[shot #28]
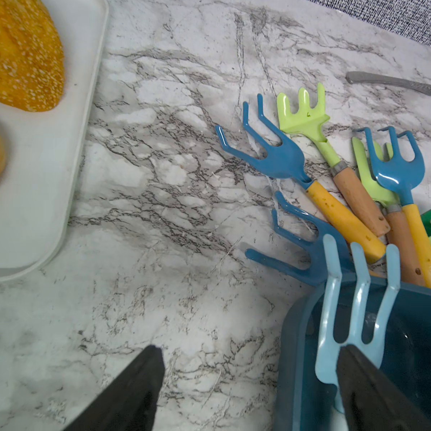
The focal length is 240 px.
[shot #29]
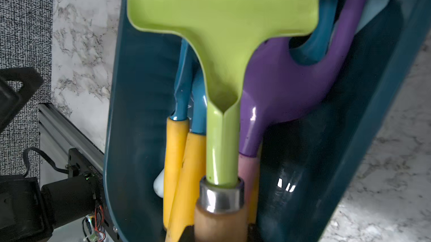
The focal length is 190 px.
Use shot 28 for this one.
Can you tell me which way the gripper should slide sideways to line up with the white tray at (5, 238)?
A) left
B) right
A)
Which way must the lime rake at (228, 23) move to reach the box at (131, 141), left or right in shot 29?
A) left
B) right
A)
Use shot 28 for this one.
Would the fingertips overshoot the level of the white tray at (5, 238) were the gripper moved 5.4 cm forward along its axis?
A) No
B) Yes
A)
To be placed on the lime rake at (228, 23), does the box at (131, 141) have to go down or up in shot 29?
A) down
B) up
B)
